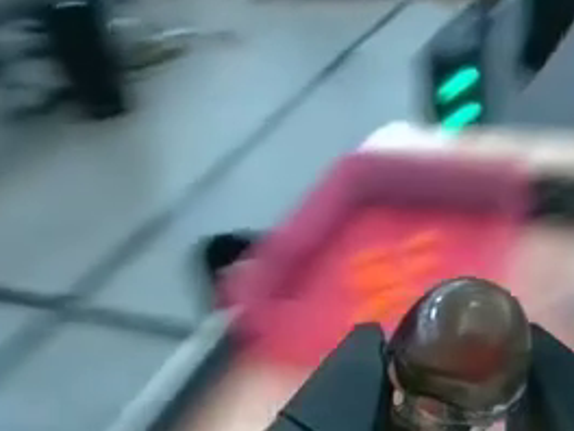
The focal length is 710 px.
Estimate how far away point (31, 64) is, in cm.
410.7
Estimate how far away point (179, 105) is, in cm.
358.2
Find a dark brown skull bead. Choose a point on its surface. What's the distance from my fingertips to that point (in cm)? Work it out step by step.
Where the fingertips would meet: at (441, 364), depth: about 11.0 cm
Dark brown skull bead: at (453, 366), depth: about 8.1 cm
Forward = object depth - fingertip depth = 8.1 - 11.0 = -2.9 cm
Right of the fingertips: about -0.1 cm
Down from the fingertips: about -0.5 cm
Total distance = sqrt(forward^2 + right^2 + down^2) = sqrt((-2.9)^2 + (-0.1)^2 + (-0.5)^2) = 2.9 cm
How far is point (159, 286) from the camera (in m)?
2.245
